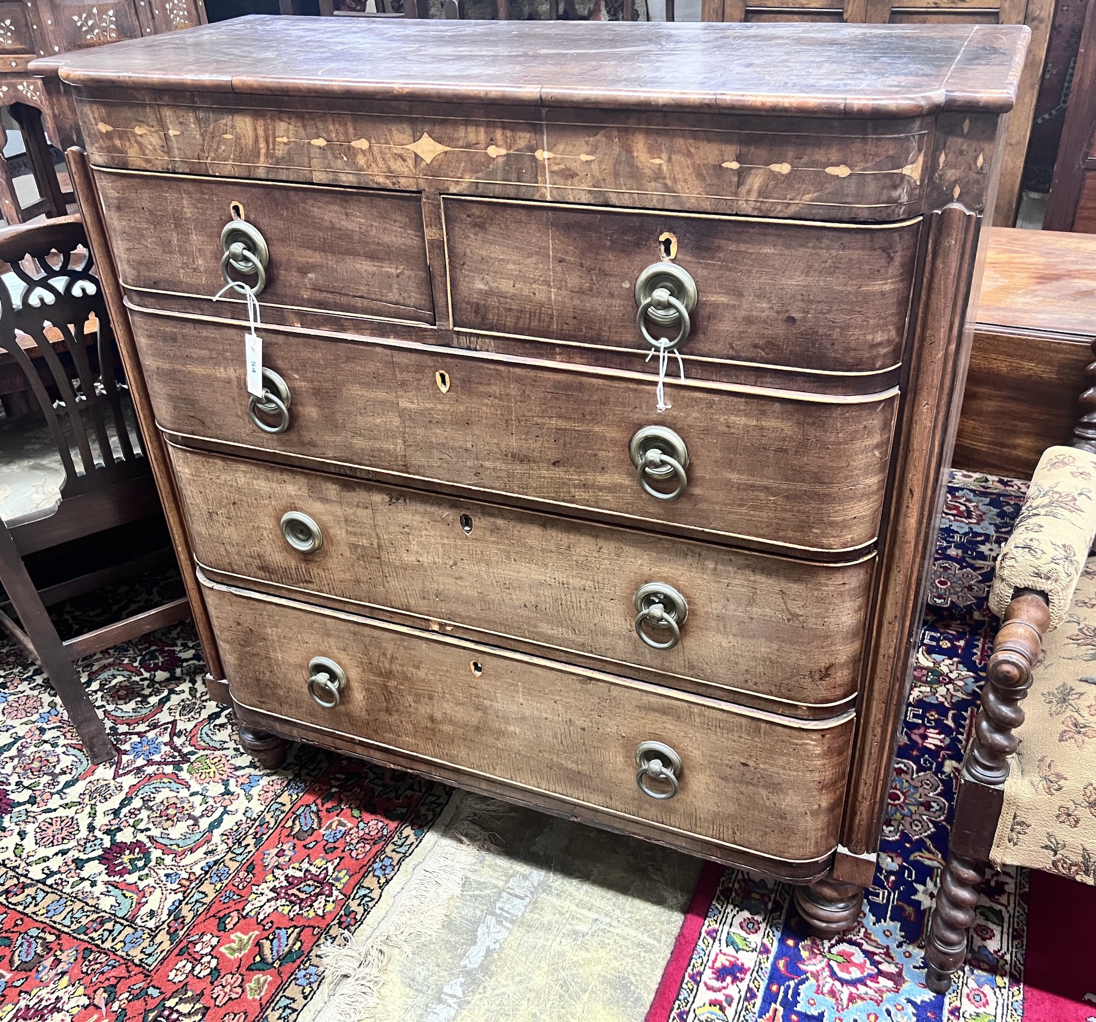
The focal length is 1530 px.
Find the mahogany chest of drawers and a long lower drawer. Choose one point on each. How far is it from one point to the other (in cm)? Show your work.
Mahogany chest of drawers: pixel (560, 394), depth ≈ 200.0 cm
Long lower drawer: pixel (541, 431), depth ≈ 203.9 cm
Gap across the image ≈ 5.3 cm
Depth gap = 203.9 - 200.0 = 3.9 cm
Straight-line distance = √(gap across the image² + depth gap²) = √(5.3² + 3.9²) = 6.6 cm
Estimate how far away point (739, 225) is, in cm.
181.0
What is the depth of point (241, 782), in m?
2.71
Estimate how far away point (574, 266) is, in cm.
190.6
